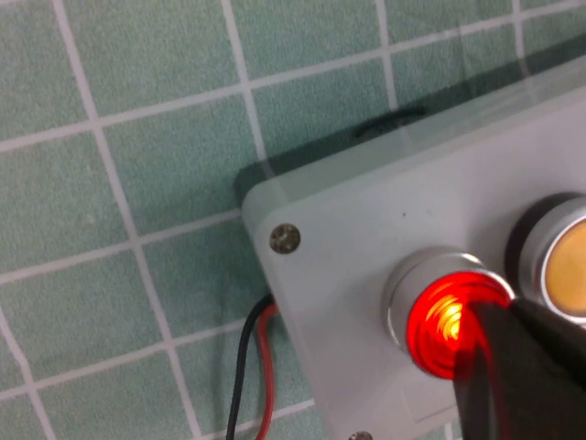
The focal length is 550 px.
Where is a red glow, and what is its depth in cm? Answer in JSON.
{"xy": [434, 338], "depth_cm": 11.3}
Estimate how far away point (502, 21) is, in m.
0.18
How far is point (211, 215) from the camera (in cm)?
18.0
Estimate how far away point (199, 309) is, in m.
0.19
